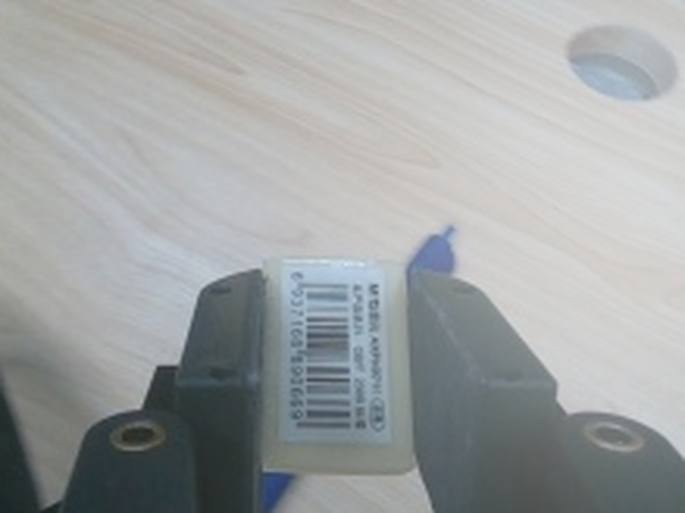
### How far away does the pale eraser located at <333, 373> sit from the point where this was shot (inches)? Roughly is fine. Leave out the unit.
4

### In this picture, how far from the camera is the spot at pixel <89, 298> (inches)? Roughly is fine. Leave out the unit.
10

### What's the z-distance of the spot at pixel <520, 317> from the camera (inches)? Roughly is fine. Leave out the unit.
10

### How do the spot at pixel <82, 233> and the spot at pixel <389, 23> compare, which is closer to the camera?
spot at pixel <82, 233>

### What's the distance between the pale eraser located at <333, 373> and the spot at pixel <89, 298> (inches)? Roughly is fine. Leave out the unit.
7

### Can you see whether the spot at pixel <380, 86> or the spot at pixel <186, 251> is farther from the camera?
spot at pixel <380, 86>

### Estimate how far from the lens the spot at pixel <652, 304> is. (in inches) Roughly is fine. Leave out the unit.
10

